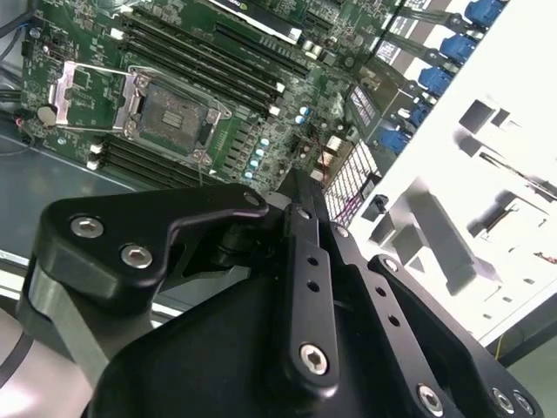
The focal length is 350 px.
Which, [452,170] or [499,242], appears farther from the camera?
[499,242]

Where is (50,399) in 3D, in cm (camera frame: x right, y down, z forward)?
(-24.6, 21.0, 37.1)

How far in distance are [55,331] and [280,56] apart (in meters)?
0.285

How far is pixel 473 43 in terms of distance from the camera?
0.602 ft

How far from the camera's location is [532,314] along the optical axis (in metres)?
1.635

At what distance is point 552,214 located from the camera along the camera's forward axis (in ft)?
1.301

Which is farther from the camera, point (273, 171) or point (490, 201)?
point (490, 201)

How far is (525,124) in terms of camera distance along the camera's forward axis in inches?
12.84

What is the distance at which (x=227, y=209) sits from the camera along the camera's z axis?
0.336 ft

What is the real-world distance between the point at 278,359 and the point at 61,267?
1.81 inches

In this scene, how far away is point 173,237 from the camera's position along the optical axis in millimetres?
87

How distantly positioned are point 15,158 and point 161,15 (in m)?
0.200

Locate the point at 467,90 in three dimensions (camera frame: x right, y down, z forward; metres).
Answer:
(0.097, -0.059, 0.173)

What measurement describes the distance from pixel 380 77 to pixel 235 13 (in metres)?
0.113

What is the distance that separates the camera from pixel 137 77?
31.7 centimetres

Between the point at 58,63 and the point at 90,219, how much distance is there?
0.323m

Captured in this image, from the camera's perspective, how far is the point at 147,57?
1.019ft

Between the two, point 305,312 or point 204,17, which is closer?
point 305,312

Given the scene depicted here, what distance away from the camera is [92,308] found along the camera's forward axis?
68 millimetres

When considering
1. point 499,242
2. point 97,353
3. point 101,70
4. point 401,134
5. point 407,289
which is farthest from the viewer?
point 499,242

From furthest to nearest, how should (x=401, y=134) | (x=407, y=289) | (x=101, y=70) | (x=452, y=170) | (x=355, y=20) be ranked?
(x=452, y=170) > (x=101, y=70) > (x=355, y=20) > (x=401, y=134) > (x=407, y=289)

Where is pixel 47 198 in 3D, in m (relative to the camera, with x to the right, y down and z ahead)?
(-0.211, -0.007, 0.314)

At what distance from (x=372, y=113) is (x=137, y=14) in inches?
8.44
